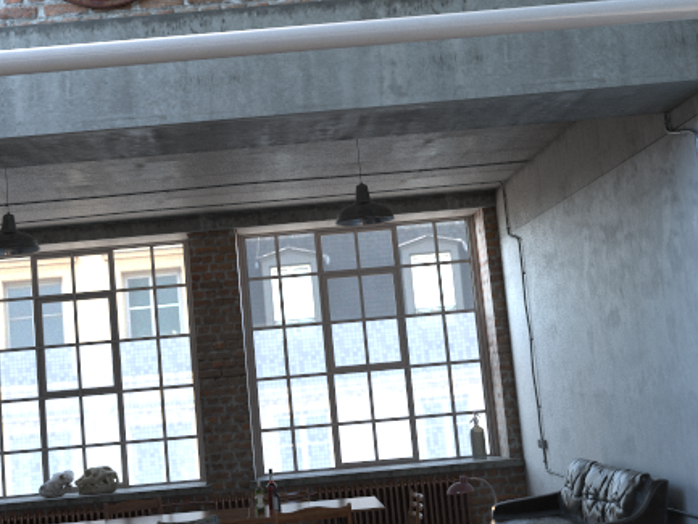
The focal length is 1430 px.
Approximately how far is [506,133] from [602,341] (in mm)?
2011

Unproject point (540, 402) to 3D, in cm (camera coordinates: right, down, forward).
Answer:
(198, 144, 1518)

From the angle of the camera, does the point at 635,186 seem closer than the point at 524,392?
Yes

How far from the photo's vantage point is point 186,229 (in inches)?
650

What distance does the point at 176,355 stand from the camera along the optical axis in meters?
17.2

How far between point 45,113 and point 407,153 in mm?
5664

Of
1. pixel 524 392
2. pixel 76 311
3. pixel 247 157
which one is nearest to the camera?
pixel 247 157

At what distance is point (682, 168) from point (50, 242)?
8.98m

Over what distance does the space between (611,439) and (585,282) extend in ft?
4.40

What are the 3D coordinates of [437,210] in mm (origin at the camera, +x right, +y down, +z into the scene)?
(1023, -605, 16677)

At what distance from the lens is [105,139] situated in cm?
859

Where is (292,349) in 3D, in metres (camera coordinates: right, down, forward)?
(-0.69, 1.04, 17.33)

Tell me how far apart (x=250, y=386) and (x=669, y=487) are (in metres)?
7.45

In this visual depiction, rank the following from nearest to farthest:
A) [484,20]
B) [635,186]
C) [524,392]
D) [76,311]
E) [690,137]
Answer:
1. [484,20]
2. [690,137]
3. [635,186]
4. [524,392]
5. [76,311]

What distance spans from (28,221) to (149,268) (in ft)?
6.60

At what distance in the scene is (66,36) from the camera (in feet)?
27.2

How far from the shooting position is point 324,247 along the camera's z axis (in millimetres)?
17449

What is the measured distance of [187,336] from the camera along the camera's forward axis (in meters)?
17.3

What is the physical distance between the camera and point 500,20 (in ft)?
16.9

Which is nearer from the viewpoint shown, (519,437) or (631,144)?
(631,144)

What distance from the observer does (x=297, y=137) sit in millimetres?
9178

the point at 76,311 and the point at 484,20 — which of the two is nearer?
the point at 484,20

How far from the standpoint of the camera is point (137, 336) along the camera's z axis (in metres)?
17.2
